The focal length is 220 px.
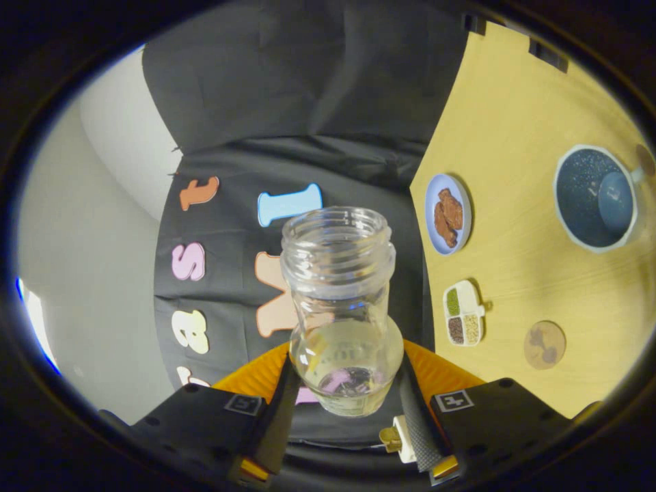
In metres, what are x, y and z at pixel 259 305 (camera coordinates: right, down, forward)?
(-0.270, 0.259, 0.809)

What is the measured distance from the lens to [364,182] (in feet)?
2.800

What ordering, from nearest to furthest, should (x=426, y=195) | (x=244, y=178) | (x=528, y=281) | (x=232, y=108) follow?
(x=528, y=281), (x=426, y=195), (x=232, y=108), (x=244, y=178)

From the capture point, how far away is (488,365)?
0.283m

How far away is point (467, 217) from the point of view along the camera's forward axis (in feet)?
1.199

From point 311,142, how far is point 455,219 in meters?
0.732

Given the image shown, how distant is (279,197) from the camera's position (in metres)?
0.903

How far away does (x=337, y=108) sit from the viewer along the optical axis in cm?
68.9

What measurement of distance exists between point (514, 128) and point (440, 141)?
27.7 centimetres

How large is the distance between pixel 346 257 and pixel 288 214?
2.742 ft

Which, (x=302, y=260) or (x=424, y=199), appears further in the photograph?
(x=424, y=199)

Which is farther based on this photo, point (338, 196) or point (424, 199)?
point (338, 196)

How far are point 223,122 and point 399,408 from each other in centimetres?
155.7

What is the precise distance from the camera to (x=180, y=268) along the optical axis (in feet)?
2.942

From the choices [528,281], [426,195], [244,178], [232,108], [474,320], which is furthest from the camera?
[244,178]

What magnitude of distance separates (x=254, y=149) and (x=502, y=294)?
1088 mm

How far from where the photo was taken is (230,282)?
2.758 feet

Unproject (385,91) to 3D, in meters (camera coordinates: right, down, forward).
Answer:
(0.174, -0.614, 0.570)

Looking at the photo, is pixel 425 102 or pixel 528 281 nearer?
pixel 528 281

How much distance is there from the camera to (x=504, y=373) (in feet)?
0.753

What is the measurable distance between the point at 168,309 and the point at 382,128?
1.350 meters

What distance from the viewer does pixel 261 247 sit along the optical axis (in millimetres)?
867

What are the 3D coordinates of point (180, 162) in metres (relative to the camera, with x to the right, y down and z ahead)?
(-0.876, -0.561, 1.011)
